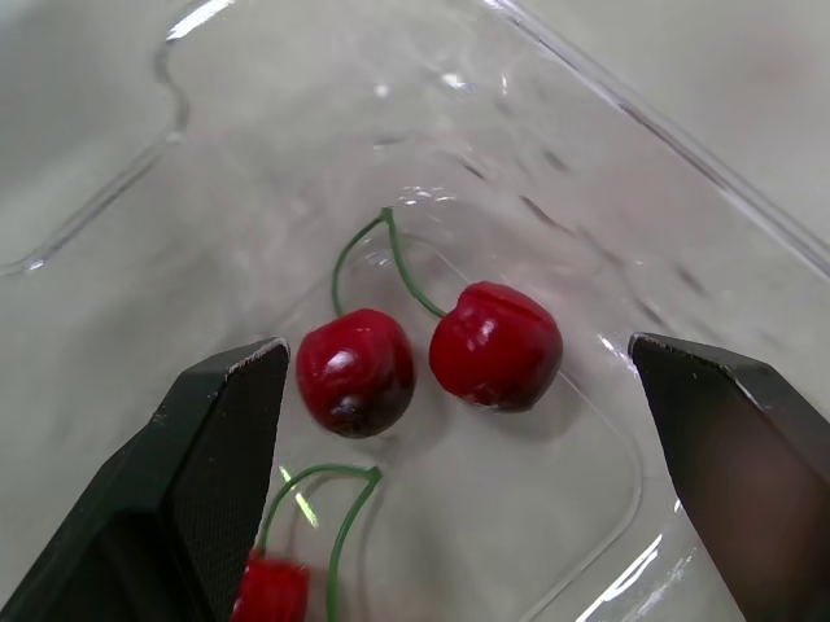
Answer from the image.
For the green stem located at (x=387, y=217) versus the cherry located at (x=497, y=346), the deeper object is the green stem.
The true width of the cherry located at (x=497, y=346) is 0.03 metres.
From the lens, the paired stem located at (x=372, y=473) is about 0.13 metres away.
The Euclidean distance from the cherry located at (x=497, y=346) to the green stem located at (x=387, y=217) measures 0.06 metres.
